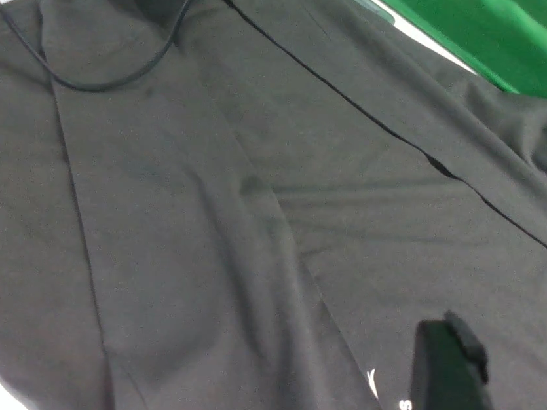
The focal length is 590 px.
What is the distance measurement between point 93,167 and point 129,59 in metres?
0.12

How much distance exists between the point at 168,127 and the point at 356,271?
0.20 meters

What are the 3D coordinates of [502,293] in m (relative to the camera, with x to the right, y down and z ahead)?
(0.190, 0.073, 0.487)

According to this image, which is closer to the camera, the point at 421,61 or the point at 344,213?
the point at 344,213

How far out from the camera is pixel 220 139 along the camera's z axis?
1.661 ft

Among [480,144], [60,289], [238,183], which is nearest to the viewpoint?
[60,289]

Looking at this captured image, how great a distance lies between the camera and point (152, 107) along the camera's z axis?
507mm

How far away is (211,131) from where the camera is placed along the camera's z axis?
0.51 m

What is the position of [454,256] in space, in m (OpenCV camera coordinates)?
(0.153, 0.043, 0.496)

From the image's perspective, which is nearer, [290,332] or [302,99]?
[290,332]

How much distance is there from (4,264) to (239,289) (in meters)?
0.16

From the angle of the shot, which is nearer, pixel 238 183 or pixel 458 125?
pixel 238 183

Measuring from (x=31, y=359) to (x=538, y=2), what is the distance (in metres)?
0.54

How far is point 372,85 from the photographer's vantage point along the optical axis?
582 millimetres

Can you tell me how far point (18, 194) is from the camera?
17.26 inches

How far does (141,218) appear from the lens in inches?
17.67

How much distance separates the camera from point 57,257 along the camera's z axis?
419 mm

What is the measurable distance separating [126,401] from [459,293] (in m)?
0.27

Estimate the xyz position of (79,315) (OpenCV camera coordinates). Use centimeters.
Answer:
(-12.9, 7.3, 40.1)

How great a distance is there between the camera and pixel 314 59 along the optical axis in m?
0.58

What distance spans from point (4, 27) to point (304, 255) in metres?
0.32

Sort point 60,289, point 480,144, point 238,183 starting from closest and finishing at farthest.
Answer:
point 60,289 < point 238,183 < point 480,144

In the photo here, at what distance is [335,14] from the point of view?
0.62 metres
